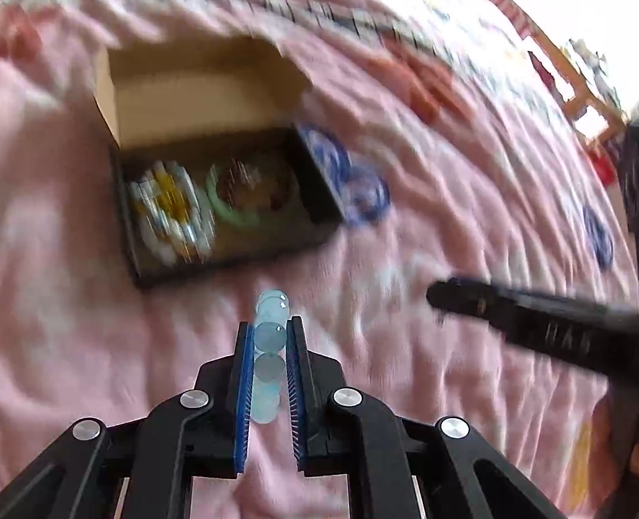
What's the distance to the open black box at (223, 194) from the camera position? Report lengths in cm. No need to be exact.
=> 26 cm
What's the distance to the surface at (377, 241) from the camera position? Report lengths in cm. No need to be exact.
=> 29 cm
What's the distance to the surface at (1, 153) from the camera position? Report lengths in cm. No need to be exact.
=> 19 cm
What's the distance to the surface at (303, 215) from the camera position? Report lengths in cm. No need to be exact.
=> 27 cm
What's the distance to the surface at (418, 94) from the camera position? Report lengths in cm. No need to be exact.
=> 40 cm
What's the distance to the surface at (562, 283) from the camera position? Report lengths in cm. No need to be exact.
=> 39 cm
